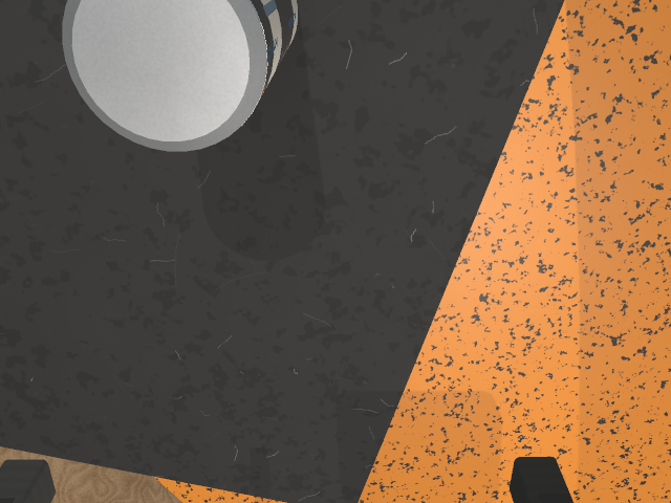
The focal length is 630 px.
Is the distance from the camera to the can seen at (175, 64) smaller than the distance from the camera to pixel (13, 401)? Yes.
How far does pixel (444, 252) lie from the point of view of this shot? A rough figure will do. About 335 millimetres from the camera.
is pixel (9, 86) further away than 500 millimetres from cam No.
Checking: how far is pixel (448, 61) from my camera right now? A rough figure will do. About 292 millimetres.
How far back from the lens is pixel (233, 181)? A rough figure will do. That's 320 millimetres.
